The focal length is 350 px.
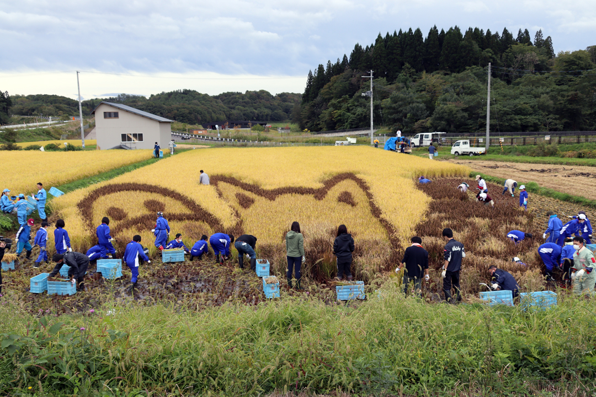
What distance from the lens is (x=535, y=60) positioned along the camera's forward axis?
65500 millimetres

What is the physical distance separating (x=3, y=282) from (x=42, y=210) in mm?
5338

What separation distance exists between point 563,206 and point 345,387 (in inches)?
550

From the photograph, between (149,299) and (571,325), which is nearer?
(571,325)

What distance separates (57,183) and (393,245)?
16692 mm

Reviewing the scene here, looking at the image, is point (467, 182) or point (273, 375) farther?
point (467, 182)

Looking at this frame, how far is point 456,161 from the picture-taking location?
96.4 ft

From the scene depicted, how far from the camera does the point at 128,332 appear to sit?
413 centimetres

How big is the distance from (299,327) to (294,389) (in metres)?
1.02

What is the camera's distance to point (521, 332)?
14.3 feet

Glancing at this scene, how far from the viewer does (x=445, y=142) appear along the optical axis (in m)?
41.6

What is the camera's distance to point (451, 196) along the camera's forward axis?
14.1 metres

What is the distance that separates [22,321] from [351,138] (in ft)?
165

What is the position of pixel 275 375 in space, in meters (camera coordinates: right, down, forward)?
(-0.24, 1.92, 3.81)

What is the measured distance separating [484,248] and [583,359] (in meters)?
5.12

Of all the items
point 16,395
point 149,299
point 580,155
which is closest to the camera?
point 16,395

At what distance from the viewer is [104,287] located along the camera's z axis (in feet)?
24.9

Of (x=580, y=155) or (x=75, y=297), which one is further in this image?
(x=580, y=155)

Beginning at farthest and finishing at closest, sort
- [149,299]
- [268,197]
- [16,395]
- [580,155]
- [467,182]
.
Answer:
1. [580,155]
2. [467,182]
3. [268,197]
4. [149,299]
5. [16,395]

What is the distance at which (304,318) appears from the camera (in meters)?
4.78

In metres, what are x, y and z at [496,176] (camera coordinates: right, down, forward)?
(11.23, -1.23, 19.83)

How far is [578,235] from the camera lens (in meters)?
8.63

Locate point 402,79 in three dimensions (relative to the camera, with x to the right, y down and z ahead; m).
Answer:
(20.81, -23.91, 70.06)
